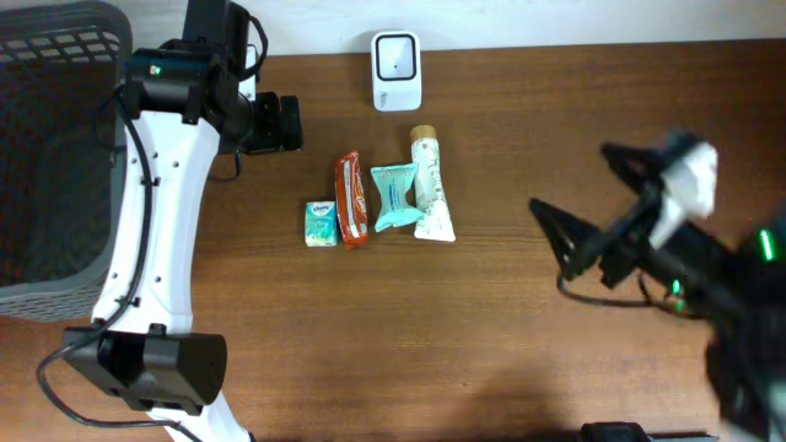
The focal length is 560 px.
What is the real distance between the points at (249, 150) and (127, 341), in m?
0.251
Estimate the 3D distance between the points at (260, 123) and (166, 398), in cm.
31.3
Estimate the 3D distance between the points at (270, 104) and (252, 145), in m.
0.051
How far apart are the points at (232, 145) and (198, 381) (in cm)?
26.9
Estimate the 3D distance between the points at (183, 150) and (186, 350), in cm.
15.8
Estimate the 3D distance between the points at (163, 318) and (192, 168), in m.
0.123
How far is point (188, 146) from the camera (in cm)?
45.3
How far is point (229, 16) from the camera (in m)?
0.542
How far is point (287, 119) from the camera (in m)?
0.664
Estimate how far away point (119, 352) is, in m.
0.482
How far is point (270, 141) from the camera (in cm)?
64.2
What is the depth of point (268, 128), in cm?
64.3
